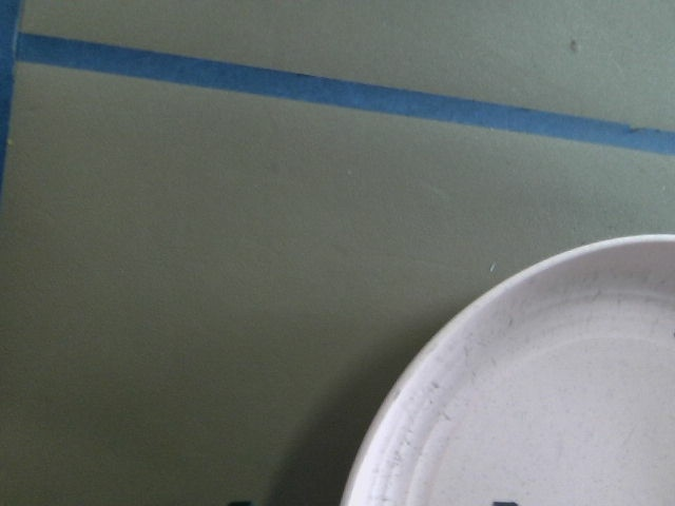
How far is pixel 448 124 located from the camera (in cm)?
18.6

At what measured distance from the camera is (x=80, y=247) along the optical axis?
0.167 meters

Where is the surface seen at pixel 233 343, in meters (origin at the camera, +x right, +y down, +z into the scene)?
(-0.037, 0.031, 0.174)

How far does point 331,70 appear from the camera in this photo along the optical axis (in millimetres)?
179

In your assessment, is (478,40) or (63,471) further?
(478,40)

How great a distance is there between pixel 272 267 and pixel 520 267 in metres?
0.095

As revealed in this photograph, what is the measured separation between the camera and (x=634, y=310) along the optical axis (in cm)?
18.8

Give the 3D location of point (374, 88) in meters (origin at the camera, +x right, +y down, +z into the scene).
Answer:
(0.014, -0.062, 0.182)

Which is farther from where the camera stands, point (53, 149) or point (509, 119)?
point (509, 119)

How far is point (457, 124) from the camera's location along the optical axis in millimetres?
187

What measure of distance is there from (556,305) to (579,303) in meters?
0.011

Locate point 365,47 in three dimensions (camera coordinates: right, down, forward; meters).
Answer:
(0.010, -0.077, 0.181)

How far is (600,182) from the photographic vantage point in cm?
19.5

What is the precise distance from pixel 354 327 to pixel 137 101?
11.0 cm

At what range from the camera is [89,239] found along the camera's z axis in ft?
0.548

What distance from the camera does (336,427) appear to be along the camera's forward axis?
17.9cm

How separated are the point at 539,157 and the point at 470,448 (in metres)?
0.113

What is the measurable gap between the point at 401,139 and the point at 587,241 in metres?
0.085

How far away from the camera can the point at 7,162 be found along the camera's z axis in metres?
0.163

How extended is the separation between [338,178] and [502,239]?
2.67 inches
